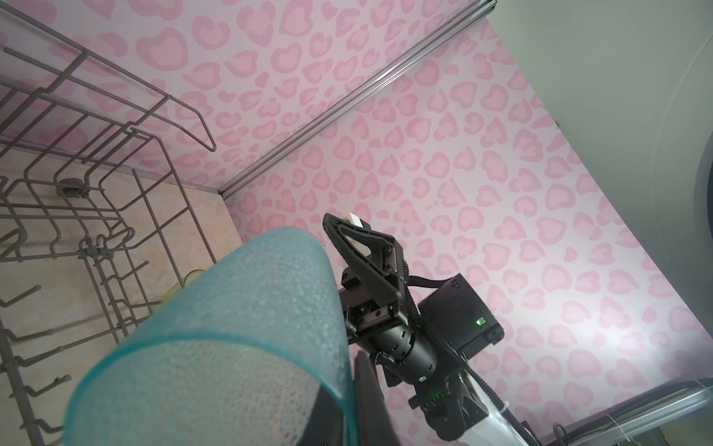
> How much more distant from the viewpoint is the surface at <313, 149> than the surface at <410, 337> (cm)?
54.0 centimetres
> How far away does the surface at <491, 249> sit from the point where this was shot (cm)?
69.7 centimetres
> how far between the surface at <468, 218> and the surface at <410, 337>
Measure in cm.
54.6 centimetres
> Tell me if the surface at <465, 173> is nearer to the camera than 180 centimetres.
yes
